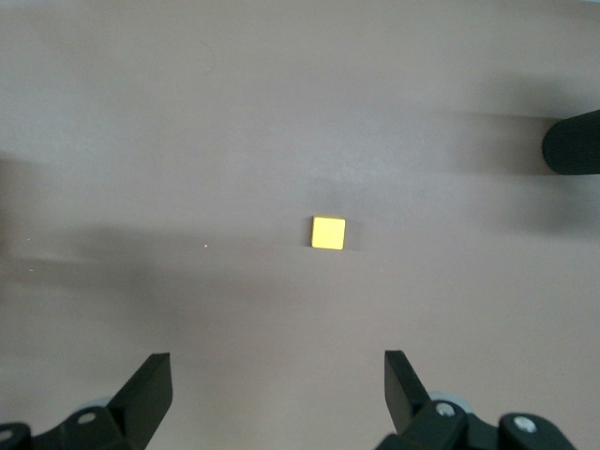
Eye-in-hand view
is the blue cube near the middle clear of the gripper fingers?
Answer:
It's yellow, not blue, and yes, it's clear
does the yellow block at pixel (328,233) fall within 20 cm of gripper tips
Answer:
no
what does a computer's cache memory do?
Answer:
It keeps frequently used data close to the processor so it can be read faster.
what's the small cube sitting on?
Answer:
A plain greyish surface
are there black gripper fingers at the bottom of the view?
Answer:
Yes, two of them
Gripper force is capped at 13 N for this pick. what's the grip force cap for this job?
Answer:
13 N
